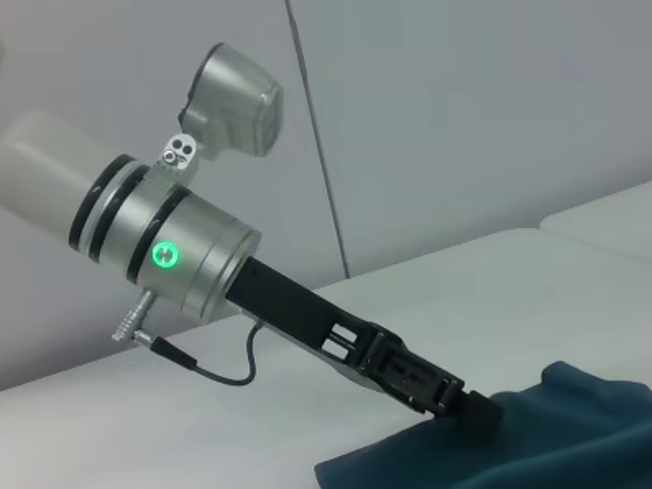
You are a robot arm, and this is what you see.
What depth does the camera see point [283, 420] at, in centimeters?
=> approximately 66.0 cm
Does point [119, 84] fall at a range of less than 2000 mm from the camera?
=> yep
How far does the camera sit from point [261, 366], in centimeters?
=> approximately 76.3 cm
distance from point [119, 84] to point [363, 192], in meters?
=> approximately 0.247 m
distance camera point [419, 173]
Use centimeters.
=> approximately 95.9 cm
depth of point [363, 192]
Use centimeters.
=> approximately 94.7 cm
